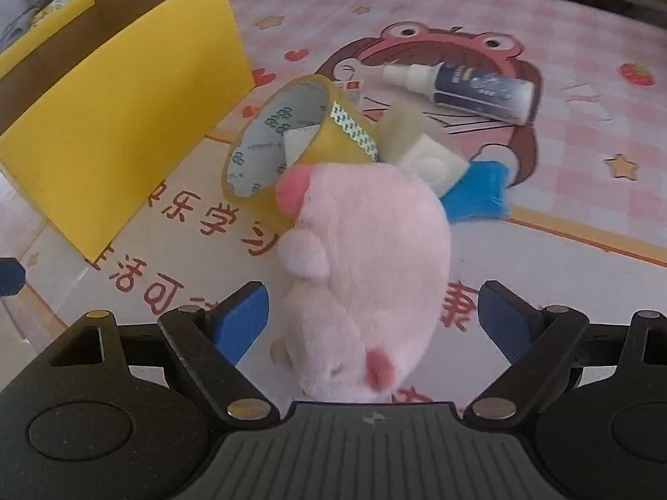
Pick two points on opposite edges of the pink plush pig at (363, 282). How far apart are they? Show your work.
Real size ≈ 5.9 cm
Endpoints: (293, 281), (448, 284)
Apparent size = √((448 - 293)² + (284 - 281)²) = 155 px
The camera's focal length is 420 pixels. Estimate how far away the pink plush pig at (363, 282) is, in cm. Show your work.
Depth = focal length × real size / apparent size = 420 × 5.9 / 155 = 16.0 cm
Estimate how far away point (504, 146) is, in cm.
28.6
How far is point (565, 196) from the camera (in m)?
0.250
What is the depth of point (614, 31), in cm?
38.9
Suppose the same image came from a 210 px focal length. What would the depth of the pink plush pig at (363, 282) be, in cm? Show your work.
Depth = focal length × real size / apparent size = 210 × 5.9 / 155 = 8.0 cm
